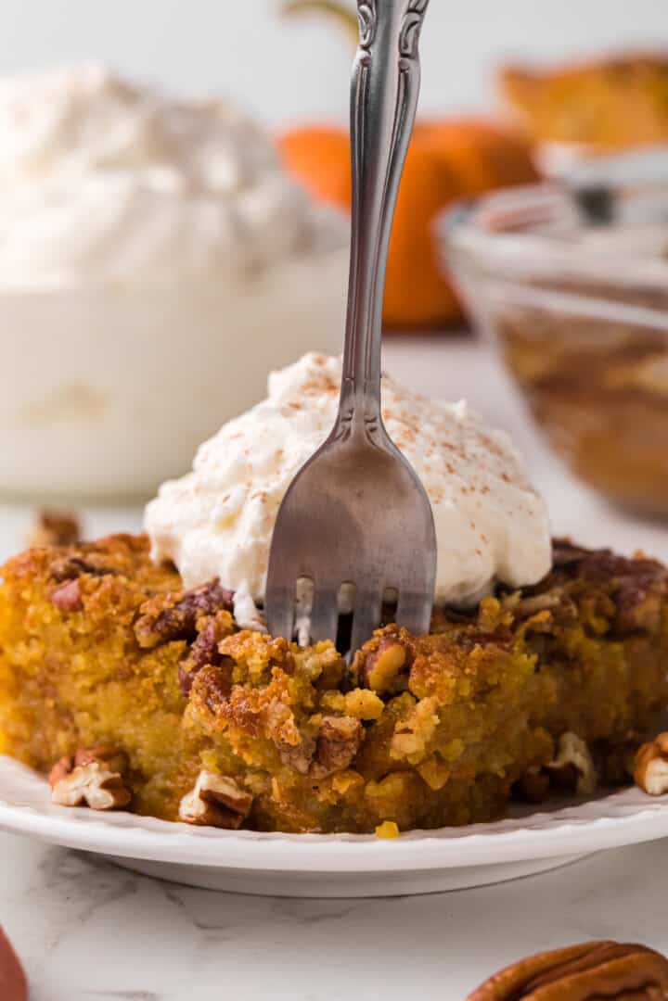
<question>Which is further into the scene, the chopped pecan piece at (180, 614) or the orange pumpkin?</question>
<answer>I'd go with the orange pumpkin.</answer>
<question>Estimate, in the real 3D scene, the distance from the chopped pecan piece at (180, 614) to the piped whipped cream swirl at (284, 443). Round it.</question>
<answer>Estimated: 3cm.</answer>
<question>How wide is the orange pumpkin, so I know how far to open the claw? Round it.</question>
<answer>About 8cm across.</answer>
